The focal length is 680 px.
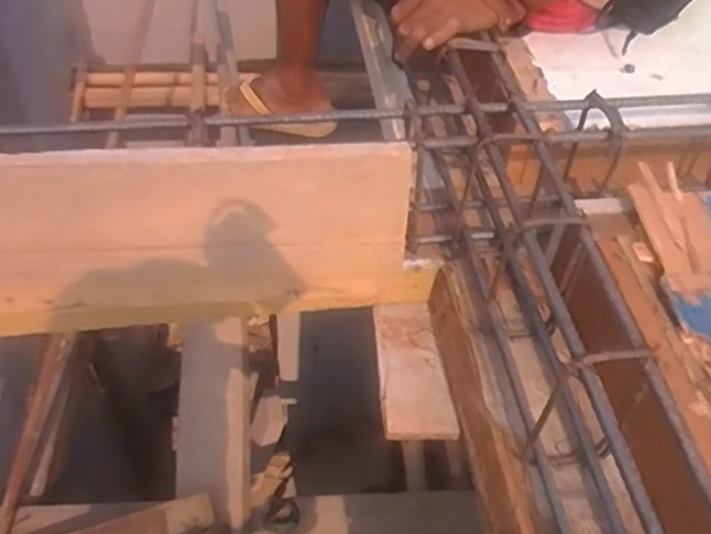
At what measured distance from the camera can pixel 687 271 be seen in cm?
57.6

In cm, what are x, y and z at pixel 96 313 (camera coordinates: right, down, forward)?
(-25.1, 4.5, 65.9)

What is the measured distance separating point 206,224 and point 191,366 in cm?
130.5

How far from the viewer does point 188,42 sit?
9.090 ft

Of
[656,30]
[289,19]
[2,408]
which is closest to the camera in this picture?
[656,30]

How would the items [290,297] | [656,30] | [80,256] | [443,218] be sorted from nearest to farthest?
[80,256], [290,297], [443,218], [656,30]

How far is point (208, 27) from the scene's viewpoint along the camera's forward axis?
2.75 metres

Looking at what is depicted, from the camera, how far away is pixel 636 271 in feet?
1.93

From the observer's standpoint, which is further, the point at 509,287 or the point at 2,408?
the point at 2,408

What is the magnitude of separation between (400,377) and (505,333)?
0.12 meters

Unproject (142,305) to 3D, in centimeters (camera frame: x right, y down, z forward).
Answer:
(-20.6, 3.7, 65.5)

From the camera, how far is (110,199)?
0.55 metres

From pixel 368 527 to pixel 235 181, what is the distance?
1223 millimetres

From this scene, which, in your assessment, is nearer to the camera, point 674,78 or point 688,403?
point 688,403

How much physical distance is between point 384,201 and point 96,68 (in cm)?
248.4

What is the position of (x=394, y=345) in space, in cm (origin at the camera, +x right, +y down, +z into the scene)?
(4.1, 8.2, 71.0)

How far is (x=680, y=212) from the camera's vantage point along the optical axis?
61.8cm

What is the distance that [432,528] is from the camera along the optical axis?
157.7 cm

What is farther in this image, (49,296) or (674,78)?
(674,78)

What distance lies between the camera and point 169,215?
1.874 ft

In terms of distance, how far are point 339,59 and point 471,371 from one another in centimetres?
67.5

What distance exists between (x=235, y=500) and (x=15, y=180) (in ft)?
3.72

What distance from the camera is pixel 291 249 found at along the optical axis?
0.60 metres
